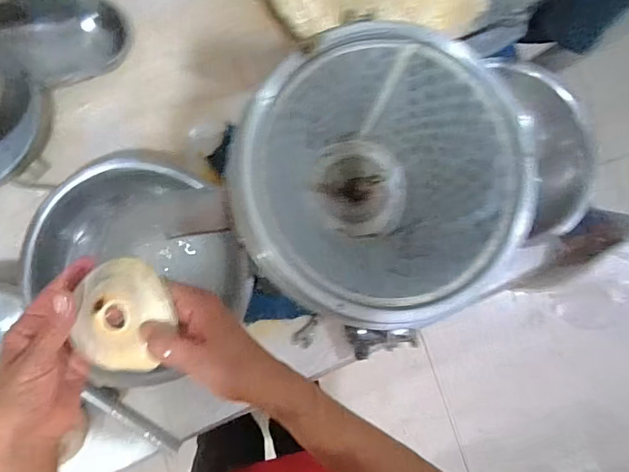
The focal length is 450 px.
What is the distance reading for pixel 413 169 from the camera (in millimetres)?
435

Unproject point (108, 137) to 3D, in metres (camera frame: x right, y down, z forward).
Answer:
(-0.346, -0.164, 0.718)

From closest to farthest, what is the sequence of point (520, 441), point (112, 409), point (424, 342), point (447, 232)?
point (447, 232) → point (112, 409) → point (424, 342) → point (520, 441)

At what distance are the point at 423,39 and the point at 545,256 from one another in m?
0.646

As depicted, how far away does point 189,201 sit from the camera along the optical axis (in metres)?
0.415

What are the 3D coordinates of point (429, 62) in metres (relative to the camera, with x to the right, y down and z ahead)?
(0.092, -0.141, 0.374)

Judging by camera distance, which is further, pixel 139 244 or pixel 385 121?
pixel 139 244

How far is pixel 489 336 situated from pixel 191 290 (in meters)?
1.312

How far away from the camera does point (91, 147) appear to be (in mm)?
711

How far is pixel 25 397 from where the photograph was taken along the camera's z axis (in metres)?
0.304

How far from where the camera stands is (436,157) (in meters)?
0.418

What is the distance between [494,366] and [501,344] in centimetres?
7.8

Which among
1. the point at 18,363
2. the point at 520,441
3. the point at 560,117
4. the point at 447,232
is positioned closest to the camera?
the point at 18,363

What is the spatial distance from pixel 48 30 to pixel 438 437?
1.378 meters

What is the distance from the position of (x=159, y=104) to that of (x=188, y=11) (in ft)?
0.526

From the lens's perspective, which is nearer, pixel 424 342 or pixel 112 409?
pixel 112 409

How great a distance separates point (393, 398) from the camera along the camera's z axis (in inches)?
54.75

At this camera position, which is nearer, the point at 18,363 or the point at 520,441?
the point at 18,363

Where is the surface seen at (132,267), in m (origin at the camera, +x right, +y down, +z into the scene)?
(-0.147, 0.025, 0.346)

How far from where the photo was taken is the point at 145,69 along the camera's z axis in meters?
0.726

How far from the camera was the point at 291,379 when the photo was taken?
1.151 ft

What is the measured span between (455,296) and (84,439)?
625 millimetres

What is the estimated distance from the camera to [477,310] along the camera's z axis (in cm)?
142.8
